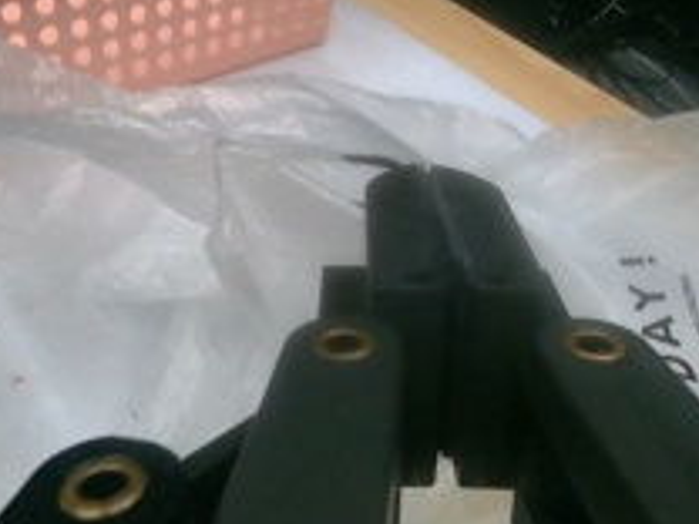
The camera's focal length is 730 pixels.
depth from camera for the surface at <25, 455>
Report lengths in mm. Depth: 251mm.
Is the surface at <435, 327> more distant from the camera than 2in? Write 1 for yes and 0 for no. 1
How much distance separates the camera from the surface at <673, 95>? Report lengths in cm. Approximately 176.2cm.
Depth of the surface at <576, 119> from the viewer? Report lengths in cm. Its depth is about 46.2cm.
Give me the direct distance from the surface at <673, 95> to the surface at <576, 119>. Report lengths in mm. About 1492mm.
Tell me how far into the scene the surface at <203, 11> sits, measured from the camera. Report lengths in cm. Close to 37.7cm.
